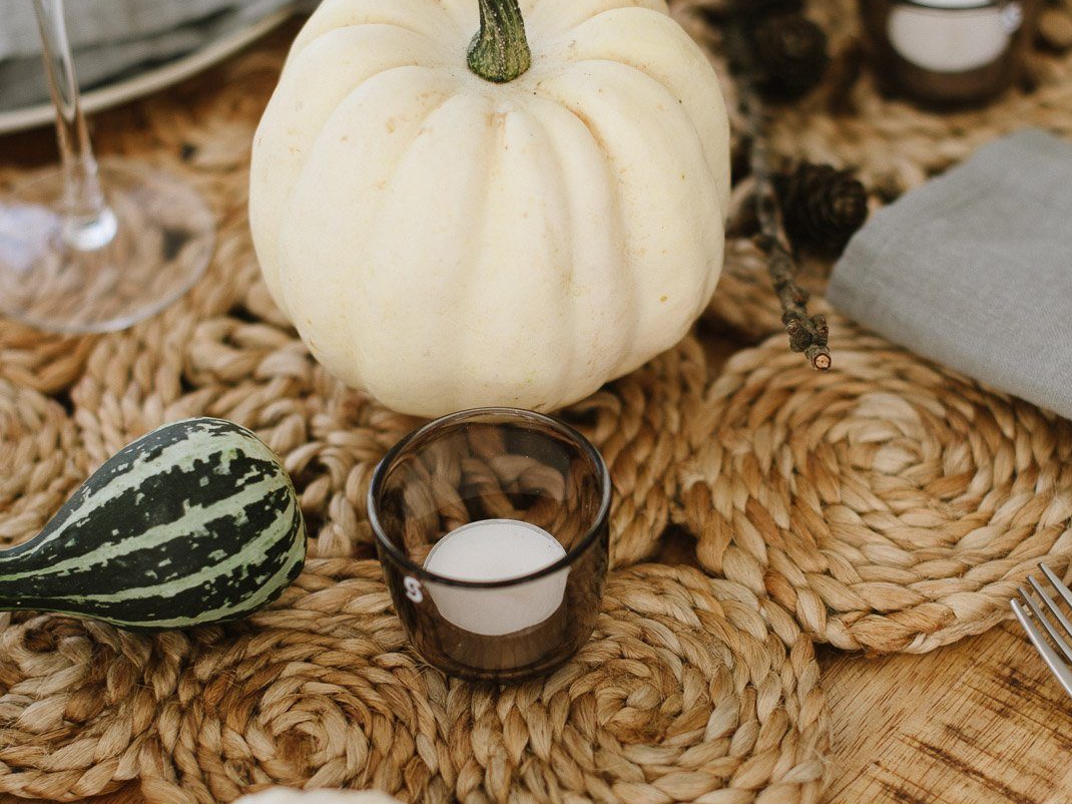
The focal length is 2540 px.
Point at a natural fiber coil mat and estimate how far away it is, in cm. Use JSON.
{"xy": [884, 494], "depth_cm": 72.1}
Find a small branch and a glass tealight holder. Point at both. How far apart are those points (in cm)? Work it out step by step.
Small branch: pixel (782, 258), depth ≈ 73.8 cm
Glass tealight holder: pixel (494, 541), depth ≈ 67.1 cm
Gap across the image ≈ 11.4 cm
Depth gap = 73.8 - 67.1 = 6.7 cm
Total distance = sqrt(gap across the image^2 + depth gap^2) = sqrt(11.4^2 + 6.7^2) = 13.2 cm
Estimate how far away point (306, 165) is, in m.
0.681
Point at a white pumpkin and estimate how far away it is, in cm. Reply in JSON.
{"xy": [489, 167], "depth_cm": 67.0}
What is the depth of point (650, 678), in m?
0.677
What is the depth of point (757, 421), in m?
0.738
